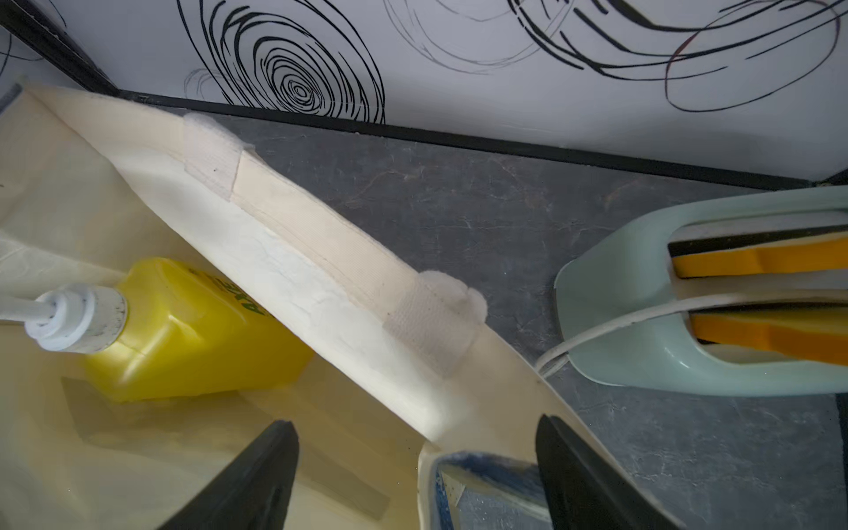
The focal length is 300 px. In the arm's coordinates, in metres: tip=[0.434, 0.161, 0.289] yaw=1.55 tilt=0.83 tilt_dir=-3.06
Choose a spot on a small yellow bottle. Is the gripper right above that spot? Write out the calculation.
Small yellow bottle: at (172, 334)
Where the gripper would land: (442, 396)
Error right in the image ~ -0.162 m
Error up in the image ~ 0.039 m
Image right, in the arm's axes = (cos(yaw), sin(yaw)) = (cos(1.55), sin(1.55)) = (0.021, 1.000)
Image up, in the arm's axes = (-sin(yaw), cos(yaw)) = (-1.000, 0.021)
Move = error right * image right + error up * image up = -0.162 * (0.021, 1.000) + 0.039 * (-1.000, 0.021) = (-0.042, -0.161) m
New position = tip + move = (0.434, 0.161) + (-0.042, -0.161) = (0.392, 0.000) m
Length of the move = sqrt((-0.042)**2 + (-0.161)**2) = 0.166 m
Lined up (within 0.02 m)? 0.166 >= 0.02, so no
